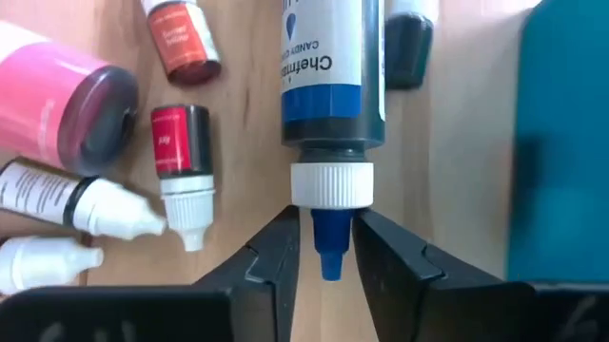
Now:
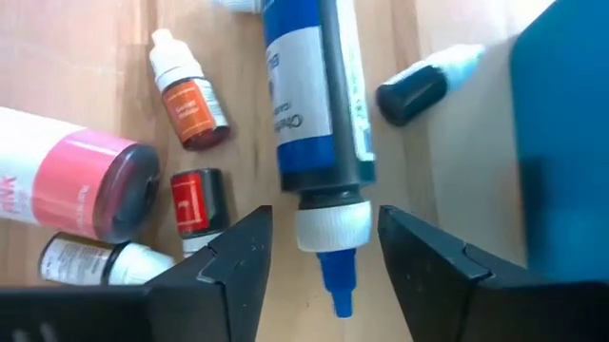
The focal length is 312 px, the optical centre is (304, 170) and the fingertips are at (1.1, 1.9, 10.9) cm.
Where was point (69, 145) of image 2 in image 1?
[31, 56]
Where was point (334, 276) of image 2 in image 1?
[326, 237]
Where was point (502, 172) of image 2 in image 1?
[498, 147]
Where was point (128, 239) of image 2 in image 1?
[98, 174]
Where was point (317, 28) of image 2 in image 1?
out of view
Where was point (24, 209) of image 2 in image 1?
out of view
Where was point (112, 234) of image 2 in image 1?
[79, 163]
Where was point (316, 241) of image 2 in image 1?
[314, 198]
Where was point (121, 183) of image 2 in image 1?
[92, 107]
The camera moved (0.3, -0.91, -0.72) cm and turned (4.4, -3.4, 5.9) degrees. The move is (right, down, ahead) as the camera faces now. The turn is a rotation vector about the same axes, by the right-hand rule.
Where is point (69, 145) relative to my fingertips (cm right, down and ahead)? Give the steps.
In image 1: (31, 56)
Lens distortion: small
Without the rotation = (31, 56) rotated by (-4.4, 3.4, -5.9) degrees = (59, 113)
Parallax in y = 113 − 145 = -32 px
Pixels from centre = 113 − 170 = -57 px
Depth = (focal length × move down − pixels from centre × move ahead) / parallax = (312 × (-0.91) − (-57) × (-0.72)) / (-32) = (-283.92 − 41.04) / (-32) = -324.96 / (-32) = 10.2 cm
Right of the camera = (x − centre x) × depth / focal length = (69 − 304) × 10.2 / 312 = -7.7 cm
Down from the camera = (y − centre y) × depth / focal length = (145 − 170) × 10.2 / 312 = -0.8 cm
From the fingertips = (right, down, depth) − fingertips = (-7.7, -0.8, 10.2) − (1.1, 1.9, 10.9) = (-8.8, -2.7, -0.7) cm
Between the fingers? no
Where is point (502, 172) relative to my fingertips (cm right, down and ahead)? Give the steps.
In image 1: (498, 147)
Lens distortion: small
Without the rotation = (498, 147) rotated by (-4.4, 3.4, -5.9) degrees = (521, 149)
Parallax in y = 149 − 172 = -23 px
Pixels from centre = 149 − 170 = -21 px
Depth = (focal length × move down − pixels from centre × move ahead) / parallax = (312 × (-0.91) − (-21) × (-0.72)) / (-23) = (-283.92 − 15.12) / (-23) = -299.04 / (-23) = 13.0 cm
Right of the camera ≈ 8.4 cm
Down from the camera ≈ 0.1 cm
From the fingertips = (right, down, depth) − fingertips = (8.4, 0.1, 13.0) − (1.1, 1.9, 10.9) = (7.3, -1.8, 2.1) cm
Between the fingers? no
